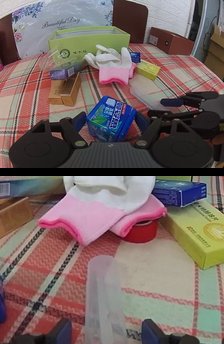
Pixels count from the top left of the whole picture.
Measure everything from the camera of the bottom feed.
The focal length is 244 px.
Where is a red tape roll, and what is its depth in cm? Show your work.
Location: (142, 231)
Endpoints: (139, 222), (142, 243)
Size in the image = √((142 - 139)² + (243 - 222)²) = 21 px
Physical size ≈ 2.1 cm
Distance = focal length · physical size / size in the image = 244 · 2.1 / 21 = 24.4 cm
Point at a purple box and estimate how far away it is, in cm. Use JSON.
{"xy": [13, 189], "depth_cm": 26.6}
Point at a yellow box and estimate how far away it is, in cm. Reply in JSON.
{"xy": [209, 229], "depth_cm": 23.0}
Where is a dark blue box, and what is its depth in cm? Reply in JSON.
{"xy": [180, 190], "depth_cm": 23.8}
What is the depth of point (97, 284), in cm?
17.2
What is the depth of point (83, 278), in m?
0.21
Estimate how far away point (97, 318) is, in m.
0.14
